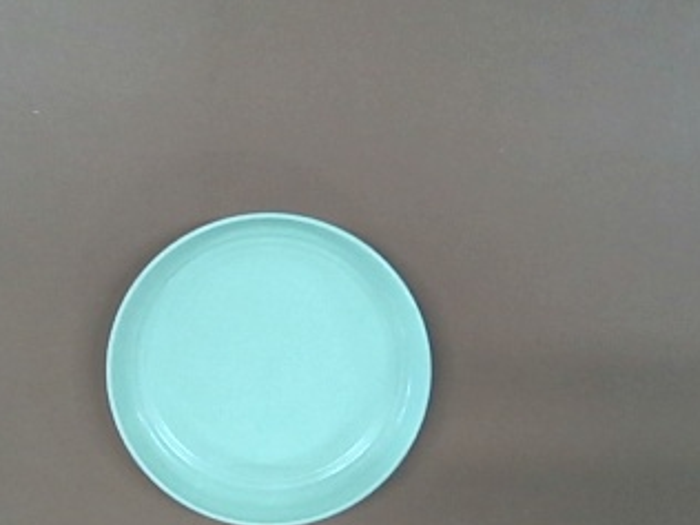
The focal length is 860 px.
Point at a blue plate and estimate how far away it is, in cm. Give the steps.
Pixel: (269, 346)
Opposite edges: (107, 369), (430, 369)
Apparent span = 430 − 107 = 323 px
True span ≈ 19.8 cm
Depth = focal length × true span ÷ apparent span = 860 × 19.8 ÷ 323 = 52.7 cm
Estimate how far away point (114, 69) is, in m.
0.514
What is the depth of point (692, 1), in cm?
50.1
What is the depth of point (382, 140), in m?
0.520
